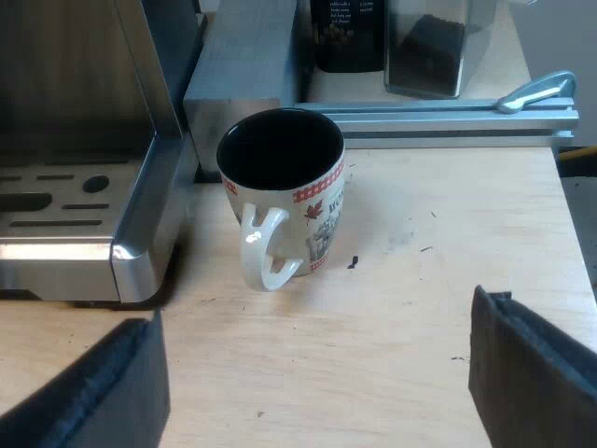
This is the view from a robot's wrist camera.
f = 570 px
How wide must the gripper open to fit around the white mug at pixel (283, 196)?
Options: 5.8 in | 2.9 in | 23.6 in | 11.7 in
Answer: 2.9 in
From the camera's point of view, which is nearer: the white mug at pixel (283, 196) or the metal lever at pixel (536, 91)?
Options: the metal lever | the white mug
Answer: the white mug
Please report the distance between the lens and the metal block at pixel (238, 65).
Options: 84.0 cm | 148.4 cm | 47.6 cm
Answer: 47.6 cm
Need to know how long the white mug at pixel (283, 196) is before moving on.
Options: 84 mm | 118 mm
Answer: 118 mm
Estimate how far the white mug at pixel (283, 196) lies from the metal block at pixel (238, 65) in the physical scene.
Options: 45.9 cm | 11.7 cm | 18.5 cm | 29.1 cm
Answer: 18.5 cm
